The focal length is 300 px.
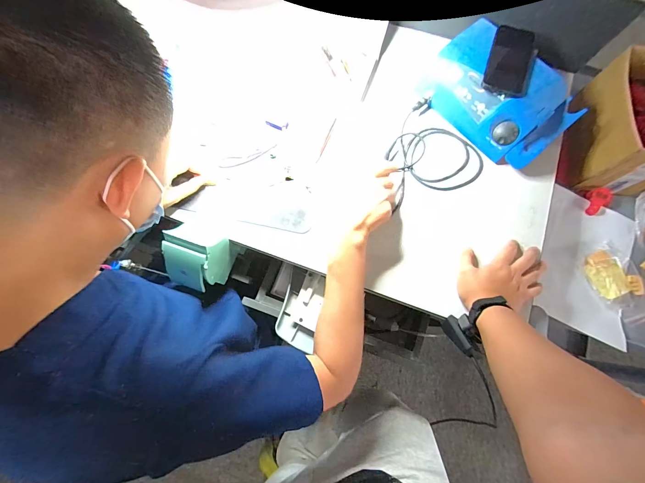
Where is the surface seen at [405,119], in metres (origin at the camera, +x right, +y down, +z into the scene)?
(0.168, -0.248, 0.605)

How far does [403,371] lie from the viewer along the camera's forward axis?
1.346 metres

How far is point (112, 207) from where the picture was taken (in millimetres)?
242

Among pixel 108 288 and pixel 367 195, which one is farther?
pixel 367 195

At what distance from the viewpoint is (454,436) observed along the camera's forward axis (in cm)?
130.8

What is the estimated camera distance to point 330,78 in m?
0.644

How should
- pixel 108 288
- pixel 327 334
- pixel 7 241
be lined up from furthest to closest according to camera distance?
1. pixel 327 334
2. pixel 108 288
3. pixel 7 241

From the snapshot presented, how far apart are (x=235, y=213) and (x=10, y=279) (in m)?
0.345

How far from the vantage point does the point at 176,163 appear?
1.879 feet

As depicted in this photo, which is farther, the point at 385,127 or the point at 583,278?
the point at 583,278

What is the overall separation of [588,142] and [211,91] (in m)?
0.829

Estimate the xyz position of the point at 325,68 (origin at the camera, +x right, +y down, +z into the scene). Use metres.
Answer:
(0.005, -0.371, 0.640)

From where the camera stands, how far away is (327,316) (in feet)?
1.506

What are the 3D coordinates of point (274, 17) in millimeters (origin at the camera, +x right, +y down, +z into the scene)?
(-100, -462, 613)

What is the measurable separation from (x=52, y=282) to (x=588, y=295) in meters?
0.935

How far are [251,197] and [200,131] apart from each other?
0.592ft

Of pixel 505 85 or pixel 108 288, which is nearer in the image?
pixel 108 288

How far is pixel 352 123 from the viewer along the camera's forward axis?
2.000 ft

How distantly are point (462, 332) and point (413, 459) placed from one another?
0.263 meters

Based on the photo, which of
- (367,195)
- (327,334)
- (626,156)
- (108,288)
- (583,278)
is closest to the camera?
(108,288)

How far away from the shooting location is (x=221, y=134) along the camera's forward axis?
605mm

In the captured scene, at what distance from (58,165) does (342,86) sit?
1.860 feet

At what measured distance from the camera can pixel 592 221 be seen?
697 mm
